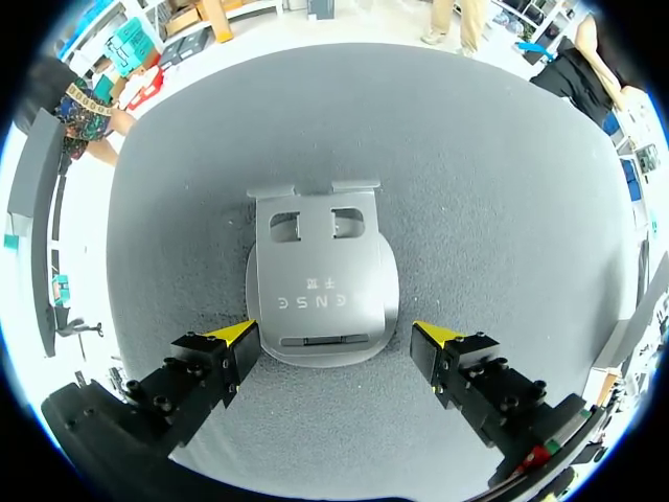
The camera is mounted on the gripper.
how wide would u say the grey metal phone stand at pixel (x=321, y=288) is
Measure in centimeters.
The grey metal phone stand at pixel (x=321, y=288): about 8.3 cm.
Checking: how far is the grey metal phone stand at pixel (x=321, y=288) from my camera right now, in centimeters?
It's roughly 9.8 cm from the lens.
